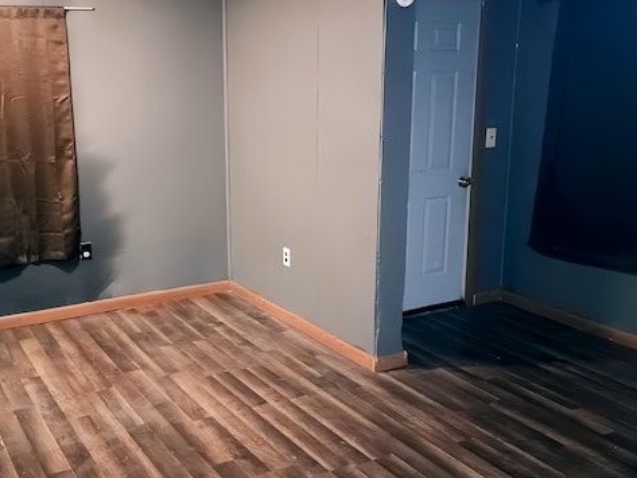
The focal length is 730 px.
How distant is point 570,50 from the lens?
454 centimetres

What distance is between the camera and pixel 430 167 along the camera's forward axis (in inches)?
186

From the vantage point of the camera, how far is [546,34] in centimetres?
476

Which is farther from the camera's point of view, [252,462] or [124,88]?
[124,88]

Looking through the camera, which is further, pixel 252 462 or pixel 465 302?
pixel 465 302

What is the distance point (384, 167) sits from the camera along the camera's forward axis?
3.81 meters

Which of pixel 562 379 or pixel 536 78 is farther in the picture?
pixel 536 78

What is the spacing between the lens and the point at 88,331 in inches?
180

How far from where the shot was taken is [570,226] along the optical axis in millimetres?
4686

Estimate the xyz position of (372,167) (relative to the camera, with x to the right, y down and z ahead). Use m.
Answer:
(0.28, -0.38, 3.86)

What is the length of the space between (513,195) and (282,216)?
164cm

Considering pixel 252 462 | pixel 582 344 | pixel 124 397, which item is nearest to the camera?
pixel 252 462

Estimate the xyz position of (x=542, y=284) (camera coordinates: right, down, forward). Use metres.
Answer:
(1.52, 0.31, 5.01)

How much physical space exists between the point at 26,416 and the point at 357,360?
1775 mm

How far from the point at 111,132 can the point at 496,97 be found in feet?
8.44

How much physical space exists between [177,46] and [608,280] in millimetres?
3177

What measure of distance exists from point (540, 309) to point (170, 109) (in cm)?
287

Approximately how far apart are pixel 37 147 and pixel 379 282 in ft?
7.49

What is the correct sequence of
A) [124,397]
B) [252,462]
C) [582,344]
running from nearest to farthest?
[252,462]
[124,397]
[582,344]

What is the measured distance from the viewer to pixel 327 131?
417 cm

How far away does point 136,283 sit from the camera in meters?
5.04

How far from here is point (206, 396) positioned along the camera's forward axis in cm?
370

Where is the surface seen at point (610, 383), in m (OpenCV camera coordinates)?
(1.57, 0.78, 3.95)
